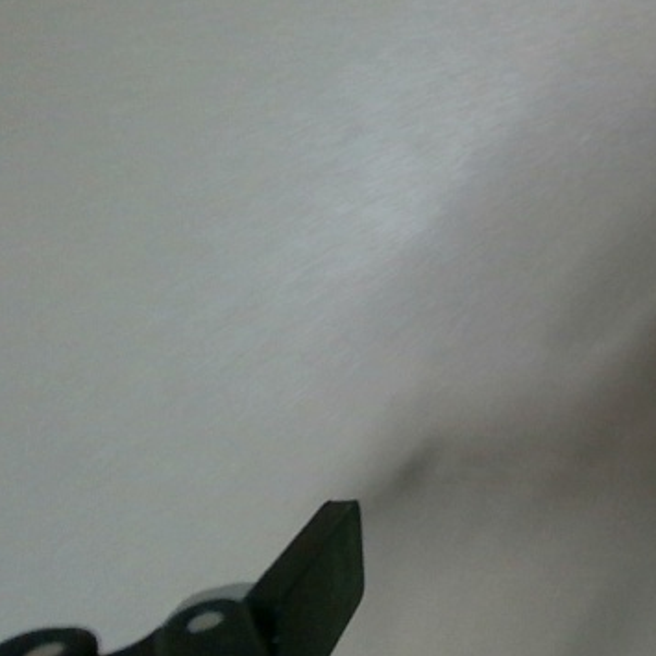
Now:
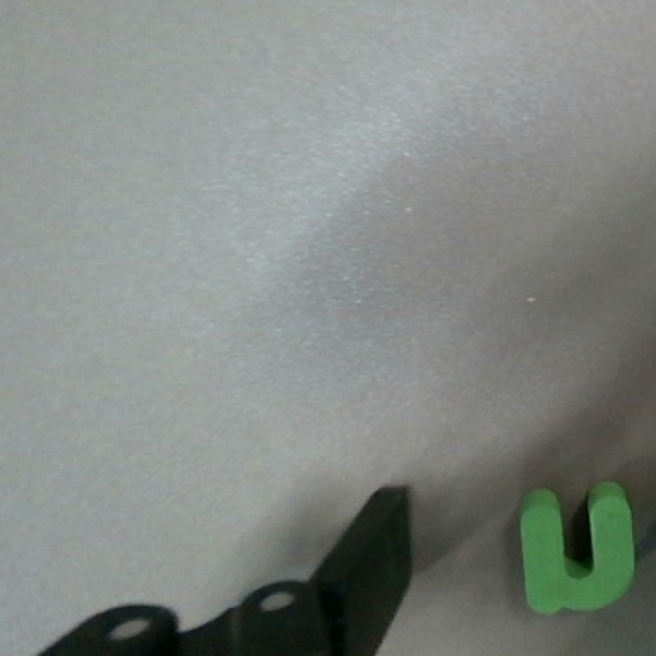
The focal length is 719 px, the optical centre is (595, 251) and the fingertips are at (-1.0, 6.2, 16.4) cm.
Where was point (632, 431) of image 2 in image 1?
out of view
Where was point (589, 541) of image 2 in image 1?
out of view
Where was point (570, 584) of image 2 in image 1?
out of view
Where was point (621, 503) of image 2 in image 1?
out of view
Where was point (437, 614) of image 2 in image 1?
[625, 452]
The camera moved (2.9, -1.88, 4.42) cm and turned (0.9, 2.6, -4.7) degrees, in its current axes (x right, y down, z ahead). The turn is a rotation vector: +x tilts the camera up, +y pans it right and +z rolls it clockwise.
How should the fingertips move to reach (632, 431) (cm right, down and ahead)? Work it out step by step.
Same point in image 1: out of view, so can't triangulate
Estimated depth ≈ 15.4 cm
Right of the camera = (x - centre x) × depth / focal length = (632 - 595) × 15.4 / 719 = 0.8 cm
Down from the camera = (y - centre y) × depth / focal length = (431 - 251) × 15.4 / 719 = 3.9 cm
Offset = (right, down, depth) - fingertips = (0.8, 3.9, 15.4) - (-1.0, 6.2, 16.4) = (1.8, -2.3, -1.0) cm
Would closing now pinch that exact spot? no
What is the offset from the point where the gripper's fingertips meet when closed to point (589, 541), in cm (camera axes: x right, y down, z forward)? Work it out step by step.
Same point in image 1: out of view, so can't triangulate
Estimated depth ≈ 15.5 cm
Right of the camera = (x - centre x) × depth / focal length = (589 - 595) × 15.5 / 719 = -0.1 cm
Down from the camera = (y - centre y) × depth / focal length = (541 - 251) × 15.5 / 719 = 6.3 cm
Offset = (right, down, depth) - fingertips = (-0.1, 6.3, 15.5) - (-1.0, 6.2, 16.4) = (0.9, 0.1, -0.9) cm
Would closing now pinch that exact spot? yes
